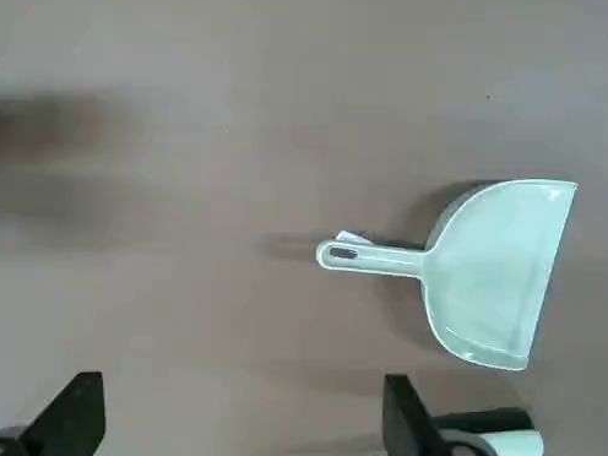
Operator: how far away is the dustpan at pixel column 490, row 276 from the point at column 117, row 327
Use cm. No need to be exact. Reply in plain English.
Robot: Looks like 48 centimetres.
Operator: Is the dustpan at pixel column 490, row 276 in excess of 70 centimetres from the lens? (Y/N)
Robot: N
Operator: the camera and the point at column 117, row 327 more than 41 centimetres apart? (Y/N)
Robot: Y
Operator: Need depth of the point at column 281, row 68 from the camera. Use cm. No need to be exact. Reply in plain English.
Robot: 55 centimetres or so.
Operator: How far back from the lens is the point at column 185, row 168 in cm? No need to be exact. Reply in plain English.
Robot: Roughly 57 centimetres.
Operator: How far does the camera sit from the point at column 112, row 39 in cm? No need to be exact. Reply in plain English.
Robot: Around 54 centimetres.
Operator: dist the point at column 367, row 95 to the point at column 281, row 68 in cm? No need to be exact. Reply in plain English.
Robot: 10 centimetres
